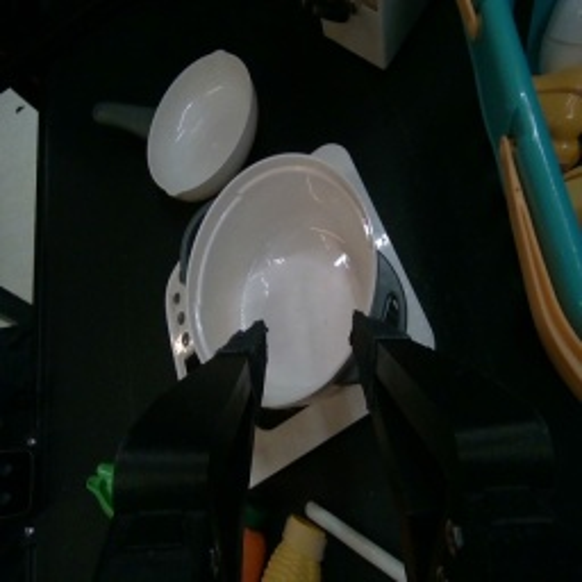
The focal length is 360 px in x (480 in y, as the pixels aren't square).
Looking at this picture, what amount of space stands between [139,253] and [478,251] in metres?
0.311

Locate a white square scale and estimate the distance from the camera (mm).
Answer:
(296, 439), 259 mm

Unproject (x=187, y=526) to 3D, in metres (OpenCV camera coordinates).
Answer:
(-0.020, 0.034, 0.069)

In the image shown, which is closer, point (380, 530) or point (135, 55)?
point (380, 530)

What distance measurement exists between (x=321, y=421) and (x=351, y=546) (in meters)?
0.062

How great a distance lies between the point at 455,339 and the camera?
0.804 feet

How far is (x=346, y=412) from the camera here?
0.251m

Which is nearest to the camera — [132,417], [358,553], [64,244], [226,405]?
[226,405]

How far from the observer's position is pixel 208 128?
1.187 feet

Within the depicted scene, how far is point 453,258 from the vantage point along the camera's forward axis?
260 millimetres

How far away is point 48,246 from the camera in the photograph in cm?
41.5

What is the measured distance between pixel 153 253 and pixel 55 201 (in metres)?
0.176

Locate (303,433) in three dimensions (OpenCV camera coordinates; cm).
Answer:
(0.9, 7.6, 25.8)

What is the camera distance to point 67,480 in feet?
1.055

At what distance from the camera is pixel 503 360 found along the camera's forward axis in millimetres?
232

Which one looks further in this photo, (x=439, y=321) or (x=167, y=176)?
(x=167, y=176)

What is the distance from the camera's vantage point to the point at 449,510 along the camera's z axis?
0.076m

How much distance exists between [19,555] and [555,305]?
0.419 meters

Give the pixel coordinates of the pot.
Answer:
(278, 264)
